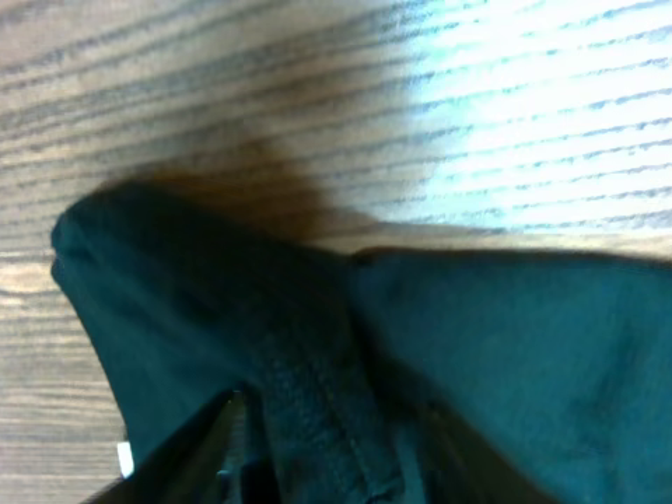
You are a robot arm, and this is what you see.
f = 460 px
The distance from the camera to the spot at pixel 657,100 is 5 inches.
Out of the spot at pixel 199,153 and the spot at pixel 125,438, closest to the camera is the spot at pixel 199,153.
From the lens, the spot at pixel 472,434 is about 3 inches away.
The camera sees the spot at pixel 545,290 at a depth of 5 inches.
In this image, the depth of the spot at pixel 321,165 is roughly 5 inches.
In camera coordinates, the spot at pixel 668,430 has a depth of 6 inches.
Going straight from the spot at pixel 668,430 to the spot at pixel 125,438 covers 8 inches.
